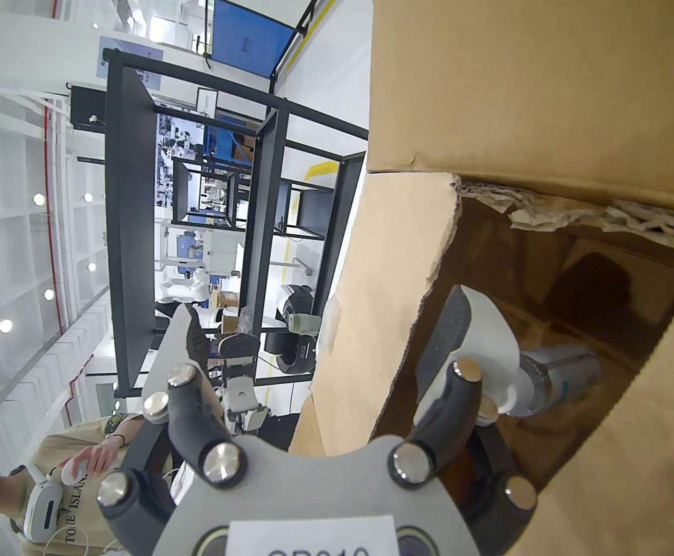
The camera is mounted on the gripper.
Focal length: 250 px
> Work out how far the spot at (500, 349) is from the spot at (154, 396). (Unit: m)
Roughly 0.108 m in a straight line.
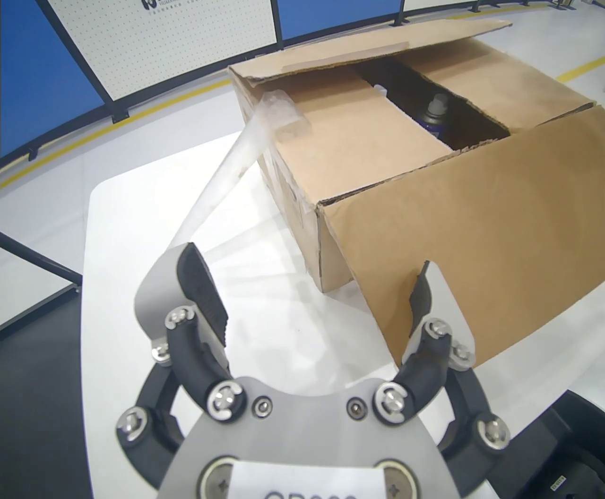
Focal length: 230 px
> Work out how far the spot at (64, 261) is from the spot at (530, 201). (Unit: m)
Roughly 1.668 m in a straight line.
